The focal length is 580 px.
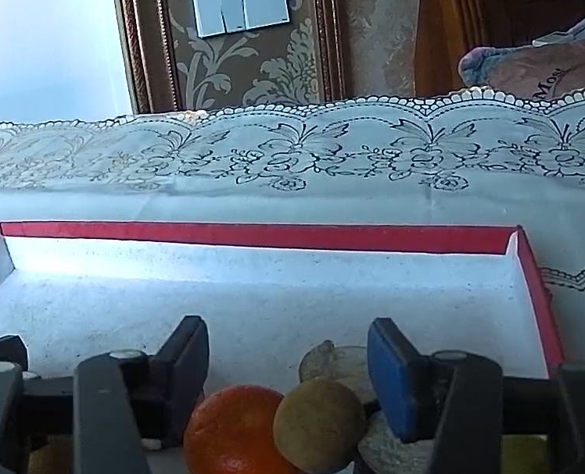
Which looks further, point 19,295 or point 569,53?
point 569,53

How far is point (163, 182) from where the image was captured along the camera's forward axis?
47.7 centimetres

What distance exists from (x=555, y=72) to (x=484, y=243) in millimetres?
853

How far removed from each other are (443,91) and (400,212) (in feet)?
2.96

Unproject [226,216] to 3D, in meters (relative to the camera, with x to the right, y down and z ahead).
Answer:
(-0.046, -0.014, 0.404)

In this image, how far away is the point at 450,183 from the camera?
41.6cm

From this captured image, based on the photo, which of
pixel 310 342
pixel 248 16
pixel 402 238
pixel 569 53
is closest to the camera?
pixel 310 342

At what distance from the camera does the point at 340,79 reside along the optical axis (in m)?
1.09

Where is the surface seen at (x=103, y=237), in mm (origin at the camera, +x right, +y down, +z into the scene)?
(-112, 1, 334)

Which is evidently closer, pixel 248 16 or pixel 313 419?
pixel 313 419

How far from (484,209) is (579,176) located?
10.4 cm

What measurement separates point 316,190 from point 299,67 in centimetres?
66.8

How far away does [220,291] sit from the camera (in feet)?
1.03

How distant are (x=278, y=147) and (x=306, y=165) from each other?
0.06m

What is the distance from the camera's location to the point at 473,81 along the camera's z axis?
1.09 meters

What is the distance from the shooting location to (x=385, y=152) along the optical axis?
489mm

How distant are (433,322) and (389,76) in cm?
103.2

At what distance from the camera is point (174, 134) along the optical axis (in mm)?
589

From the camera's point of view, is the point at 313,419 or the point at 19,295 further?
the point at 19,295

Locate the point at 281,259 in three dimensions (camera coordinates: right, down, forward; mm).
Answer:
(-6, 12, 310)

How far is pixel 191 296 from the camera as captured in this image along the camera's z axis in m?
0.31

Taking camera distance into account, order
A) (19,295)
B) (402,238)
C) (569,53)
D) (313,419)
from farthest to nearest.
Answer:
(569,53) → (19,295) → (402,238) → (313,419)

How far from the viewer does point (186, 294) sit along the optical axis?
0.32m
